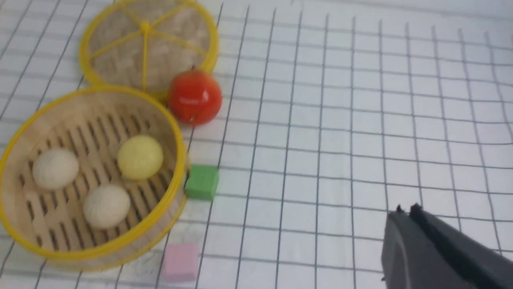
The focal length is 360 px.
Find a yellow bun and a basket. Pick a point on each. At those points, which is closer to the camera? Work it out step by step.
Yellow bun: pixel (139, 153), depth ~ 46.4 cm
Basket: pixel (102, 114), depth ~ 52.9 cm
Compare the depths: 46.4 < 52.9
Closer to the camera: yellow bun
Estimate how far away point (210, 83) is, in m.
0.512
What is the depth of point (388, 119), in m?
0.567
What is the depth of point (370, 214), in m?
0.493
